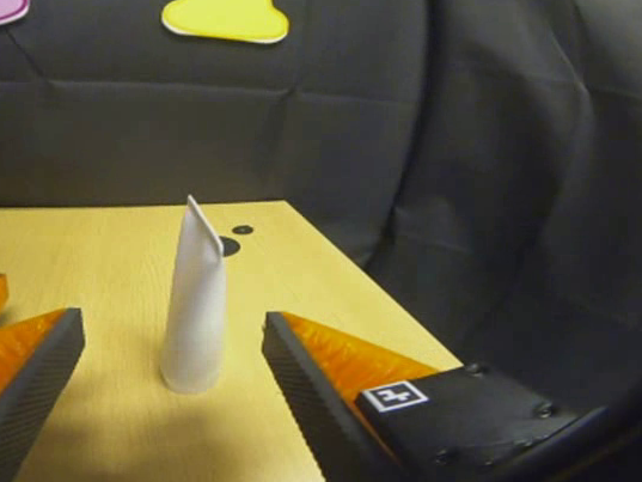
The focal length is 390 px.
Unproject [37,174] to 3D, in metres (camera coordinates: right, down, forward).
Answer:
(-0.364, -0.092, 0.387)

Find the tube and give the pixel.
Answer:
[195, 306]

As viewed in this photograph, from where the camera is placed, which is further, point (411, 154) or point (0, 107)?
point (411, 154)

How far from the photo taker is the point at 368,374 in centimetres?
11.2

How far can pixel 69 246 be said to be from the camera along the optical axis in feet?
1.217

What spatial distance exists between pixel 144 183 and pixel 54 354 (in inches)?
17.04

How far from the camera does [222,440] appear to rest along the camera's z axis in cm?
22.3

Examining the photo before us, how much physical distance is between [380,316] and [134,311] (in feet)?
0.789

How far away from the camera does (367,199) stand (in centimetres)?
72.8

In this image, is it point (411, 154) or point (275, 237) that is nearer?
point (275, 237)

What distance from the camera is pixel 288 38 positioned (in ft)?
1.511

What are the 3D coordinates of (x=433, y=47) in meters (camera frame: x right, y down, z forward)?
(0.242, -0.372, 0.605)

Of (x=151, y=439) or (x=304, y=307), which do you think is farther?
(x=304, y=307)

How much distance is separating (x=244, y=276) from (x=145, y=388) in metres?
0.188

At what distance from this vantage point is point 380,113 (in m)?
0.628

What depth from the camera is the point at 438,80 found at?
625 mm

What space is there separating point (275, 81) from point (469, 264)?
19.62 inches

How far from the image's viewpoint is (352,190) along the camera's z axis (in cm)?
69.4
